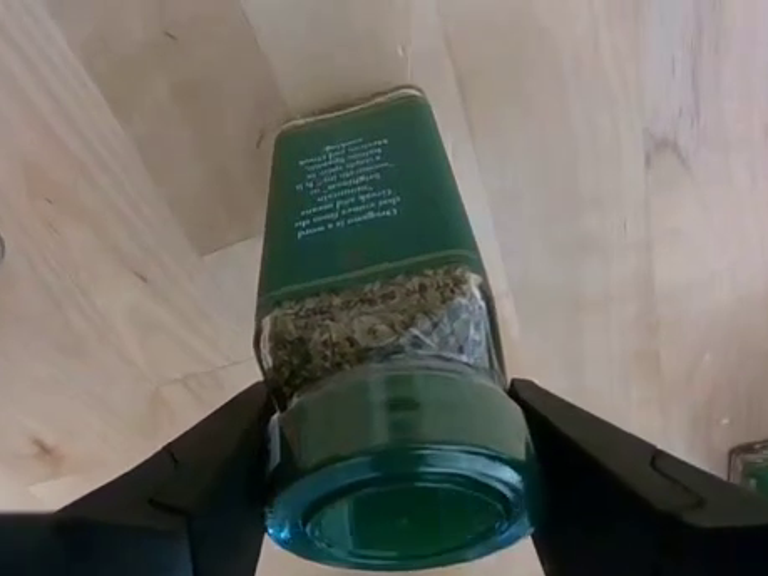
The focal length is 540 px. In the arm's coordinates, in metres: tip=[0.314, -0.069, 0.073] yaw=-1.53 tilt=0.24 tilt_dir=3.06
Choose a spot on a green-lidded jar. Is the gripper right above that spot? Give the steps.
Green-lidded jar: at (404, 462)
Spot straight below the gripper: (389, 397)
Gap right in the picture ≈ -0.001 m
Gap up in the picture ≈ 0.019 m (measured in the arm's xy plane; from this camera angle, the point appears below the landing spot)
Picture right, in the arm's axes = (cos(yaw), sin(yaw)) = (cos(-1.53), sin(-1.53)) = (0.041, -0.999)
Picture up, in the arm's axes = (-sin(yaw), cos(yaw)) = (0.999, 0.041)
Move = gap right * picture right + gap up * picture up = -0.001 * (0.041, -0.999) + 0.019 * (0.999, 0.041) = (0.019, 0.002) m
Target = tip + move = (0.314, -0.069) + (0.019, 0.002) = (0.333, -0.067) m
Length of the move = sqrt(0.019^2 + 0.002^2) = 0.019 m
Lined up (within 0.02 m)? 0.019 < 0.02, so yes
